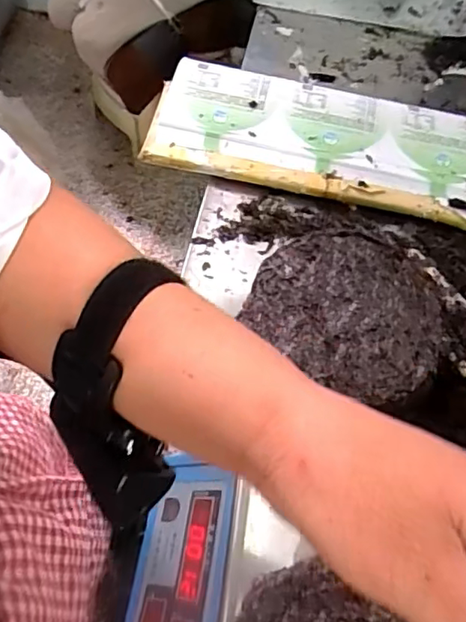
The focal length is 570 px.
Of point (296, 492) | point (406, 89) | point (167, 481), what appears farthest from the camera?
point (406, 89)

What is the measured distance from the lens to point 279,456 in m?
0.188

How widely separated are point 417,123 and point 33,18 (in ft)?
6.274

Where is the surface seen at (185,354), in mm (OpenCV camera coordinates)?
(-18, 16, 214)

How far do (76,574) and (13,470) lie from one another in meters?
0.080

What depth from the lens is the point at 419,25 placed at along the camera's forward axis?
1.007m

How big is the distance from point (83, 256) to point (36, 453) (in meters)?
0.241

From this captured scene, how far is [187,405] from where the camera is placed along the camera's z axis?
209 millimetres

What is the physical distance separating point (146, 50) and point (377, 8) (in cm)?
60.7

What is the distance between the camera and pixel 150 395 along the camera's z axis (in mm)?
217

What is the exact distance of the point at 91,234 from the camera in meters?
0.251

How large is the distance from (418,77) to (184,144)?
43.8cm

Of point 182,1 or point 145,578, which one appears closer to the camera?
point 145,578

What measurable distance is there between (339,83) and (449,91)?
0.590ft

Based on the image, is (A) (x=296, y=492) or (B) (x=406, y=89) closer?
(A) (x=296, y=492)

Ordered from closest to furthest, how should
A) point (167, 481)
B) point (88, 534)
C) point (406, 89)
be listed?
point (167, 481), point (88, 534), point (406, 89)

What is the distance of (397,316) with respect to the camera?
1.922 feet

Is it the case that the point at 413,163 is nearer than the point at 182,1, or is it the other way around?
the point at 413,163

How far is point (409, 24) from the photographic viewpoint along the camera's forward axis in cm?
102.5

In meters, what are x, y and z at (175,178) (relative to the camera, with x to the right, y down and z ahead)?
(-0.180, -0.415, 1.771)

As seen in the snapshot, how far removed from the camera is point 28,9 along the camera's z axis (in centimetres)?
217.1

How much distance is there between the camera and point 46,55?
6.709 ft

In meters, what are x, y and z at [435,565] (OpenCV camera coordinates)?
(0.054, 0.068, 0.160)
